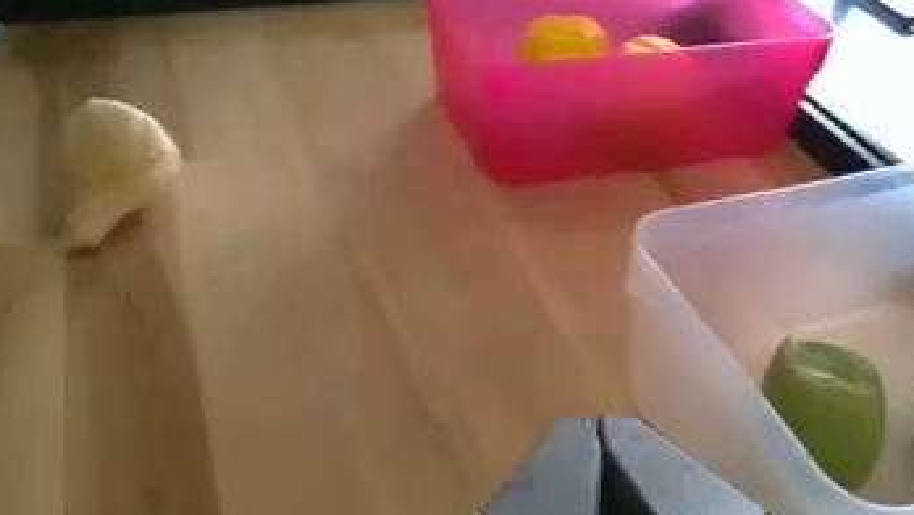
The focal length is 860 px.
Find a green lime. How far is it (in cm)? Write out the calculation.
Pixel: (823, 390)
Endpoints: (785, 339), (878, 456)
Size in the image = √((878 − 785)² + (456 − 339)²) = 149 px
True size ≈ 4.6 cm
Depth = focal length × true size ÷ size in the image = 860 × 4.6 ÷ 149 = 26.6 cm
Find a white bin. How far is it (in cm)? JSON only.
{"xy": [889, 261], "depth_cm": 35.0}
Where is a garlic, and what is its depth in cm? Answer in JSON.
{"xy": [119, 145], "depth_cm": 34.5}
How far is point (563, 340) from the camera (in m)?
0.33
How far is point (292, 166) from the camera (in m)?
0.41
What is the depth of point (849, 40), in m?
2.82
